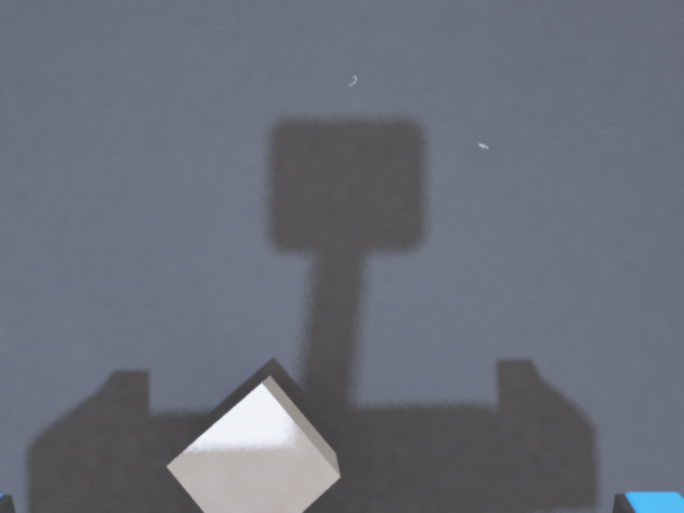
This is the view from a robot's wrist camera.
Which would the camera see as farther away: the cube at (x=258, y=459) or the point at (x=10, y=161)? point at (x=10, y=161)
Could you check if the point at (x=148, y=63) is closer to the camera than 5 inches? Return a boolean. false
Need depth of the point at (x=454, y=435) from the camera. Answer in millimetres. 200
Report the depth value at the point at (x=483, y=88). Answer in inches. 8.6
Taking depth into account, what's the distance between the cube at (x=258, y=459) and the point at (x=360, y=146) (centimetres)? 11.1
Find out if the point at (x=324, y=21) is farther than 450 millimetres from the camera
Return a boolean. false
